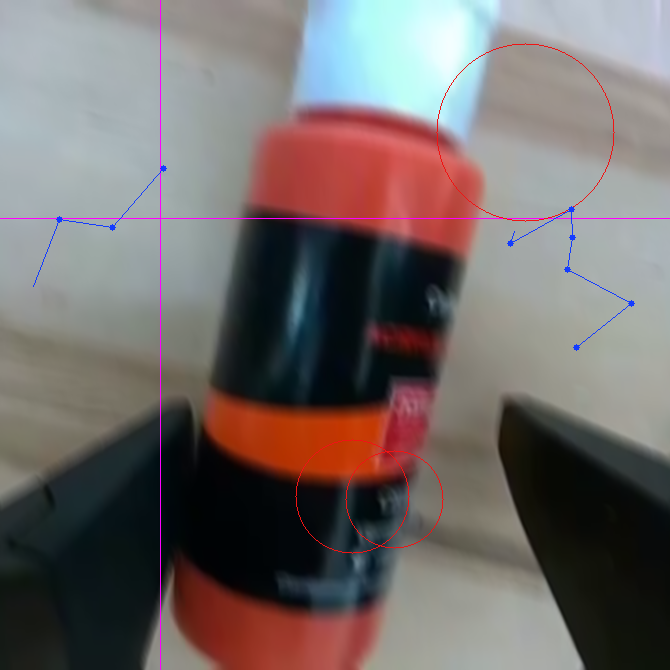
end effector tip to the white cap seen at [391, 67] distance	0.061 m.
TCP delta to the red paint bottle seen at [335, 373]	0.007 m to the left; 0.022 m up; 0.021 m back.
